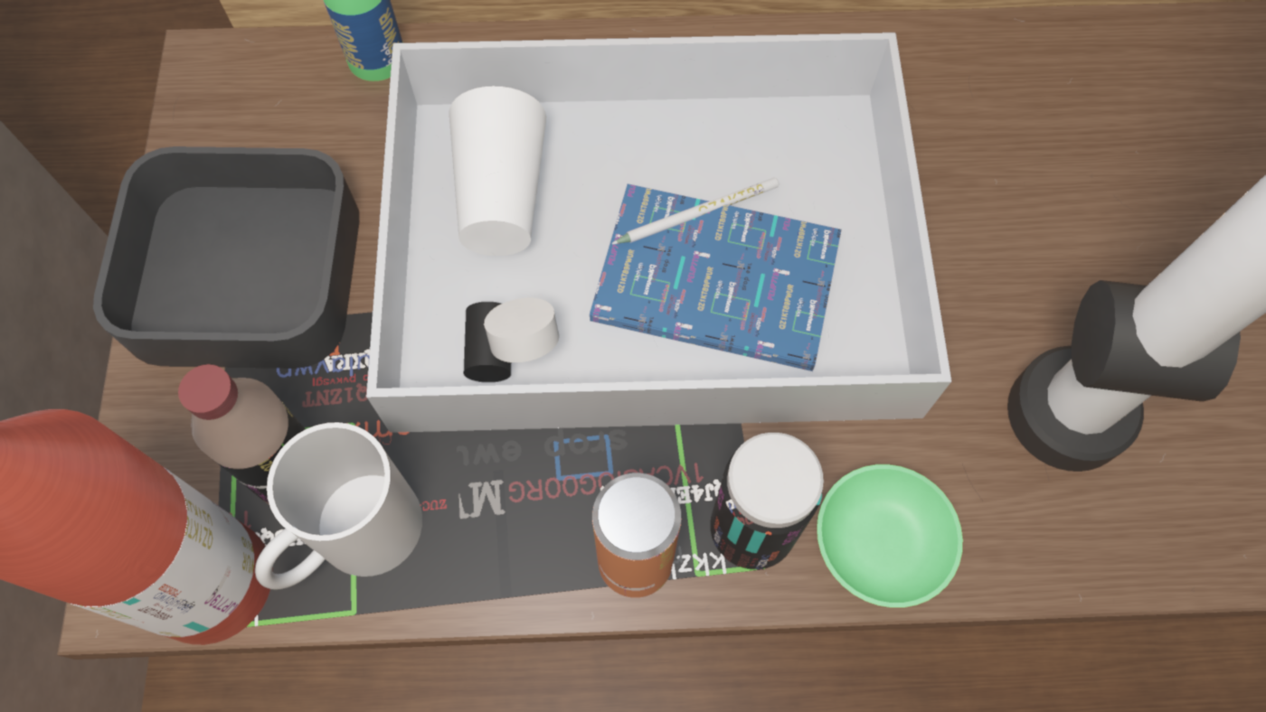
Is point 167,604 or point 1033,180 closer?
point 167,604

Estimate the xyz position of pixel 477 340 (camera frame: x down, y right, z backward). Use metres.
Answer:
(-0.012, -0.115, -0.766)

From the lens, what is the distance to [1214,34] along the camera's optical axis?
92.8cm

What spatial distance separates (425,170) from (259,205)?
0.138m

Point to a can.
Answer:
(636,533)

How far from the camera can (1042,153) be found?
2.881 ft

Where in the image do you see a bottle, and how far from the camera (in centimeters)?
[238, 424], 62.8 centimeters

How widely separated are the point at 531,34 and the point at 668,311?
0.305 meters

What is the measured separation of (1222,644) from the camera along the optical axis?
4.457 feet

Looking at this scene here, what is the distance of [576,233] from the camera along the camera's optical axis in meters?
0.841

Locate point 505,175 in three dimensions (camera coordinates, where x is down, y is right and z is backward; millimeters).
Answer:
(-136, -96, -782)

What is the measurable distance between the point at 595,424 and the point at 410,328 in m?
0.166

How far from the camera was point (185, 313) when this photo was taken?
2.664 ft

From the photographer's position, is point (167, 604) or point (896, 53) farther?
point (896, 53)

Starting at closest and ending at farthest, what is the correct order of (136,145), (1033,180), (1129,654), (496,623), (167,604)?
(167,604), (496,623), (1033,180), (1129,654), (136,145)

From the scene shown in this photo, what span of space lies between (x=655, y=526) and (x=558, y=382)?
0.206 m

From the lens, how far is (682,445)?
77.4 centimetres

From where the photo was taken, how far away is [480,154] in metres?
0.787

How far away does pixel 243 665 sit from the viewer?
4.408 ft
